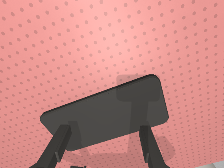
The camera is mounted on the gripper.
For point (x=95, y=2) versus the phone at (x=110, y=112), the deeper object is the phone at (x=110, y=112).
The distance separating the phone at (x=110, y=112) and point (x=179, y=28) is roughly 11.4 cm.
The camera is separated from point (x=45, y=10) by 11.1 cm.
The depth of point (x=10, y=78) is 13.8 cm.
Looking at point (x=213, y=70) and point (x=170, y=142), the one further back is point (x=170, y=142).
